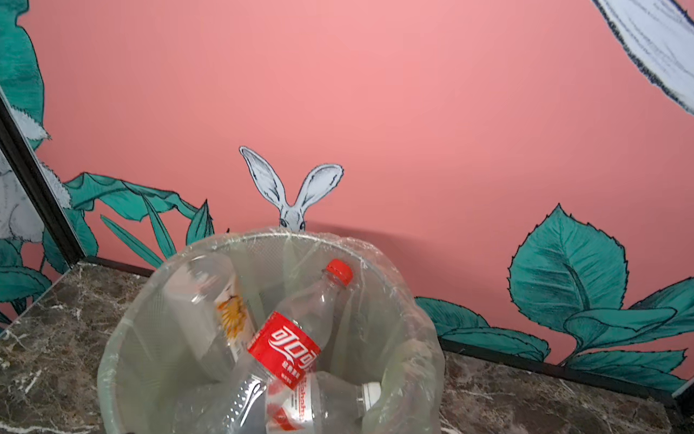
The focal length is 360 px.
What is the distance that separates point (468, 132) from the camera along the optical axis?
489mm

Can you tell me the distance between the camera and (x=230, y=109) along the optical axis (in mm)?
536

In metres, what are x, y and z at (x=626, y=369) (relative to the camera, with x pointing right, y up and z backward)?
(0.451, -0.235, -0.625)

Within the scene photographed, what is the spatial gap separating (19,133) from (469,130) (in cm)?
78.1

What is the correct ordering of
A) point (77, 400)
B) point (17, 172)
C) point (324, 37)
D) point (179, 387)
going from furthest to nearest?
point (17, 172), point (77, 400), point (324, 37), point (179, 387)

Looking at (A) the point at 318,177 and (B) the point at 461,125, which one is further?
(A) the point at 318,177

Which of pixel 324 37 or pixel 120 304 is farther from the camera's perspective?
pixel 120 304

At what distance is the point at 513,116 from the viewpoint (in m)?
0.469

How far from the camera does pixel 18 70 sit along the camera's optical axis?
1.873 ft

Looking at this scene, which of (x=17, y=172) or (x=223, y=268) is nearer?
(x=223, y=268)

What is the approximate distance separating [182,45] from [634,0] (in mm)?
512

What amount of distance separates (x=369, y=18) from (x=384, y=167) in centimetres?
17.8

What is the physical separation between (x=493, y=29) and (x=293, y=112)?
255mm

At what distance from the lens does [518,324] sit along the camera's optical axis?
2.066 ft

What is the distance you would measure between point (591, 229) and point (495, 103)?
21.3 centimetres

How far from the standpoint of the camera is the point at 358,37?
17.93 inches

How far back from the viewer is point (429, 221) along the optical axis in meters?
0.566

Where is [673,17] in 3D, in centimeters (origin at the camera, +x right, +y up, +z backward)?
(30.8, 17.6, -39.6)

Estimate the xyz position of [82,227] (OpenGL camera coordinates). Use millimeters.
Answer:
(-579, -22, -742)

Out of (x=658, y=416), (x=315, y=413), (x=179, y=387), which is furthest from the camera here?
(x=658, y=416)

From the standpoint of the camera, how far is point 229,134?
0.557 m

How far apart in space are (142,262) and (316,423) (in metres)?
0.620

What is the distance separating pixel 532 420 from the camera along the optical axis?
0.552 metres
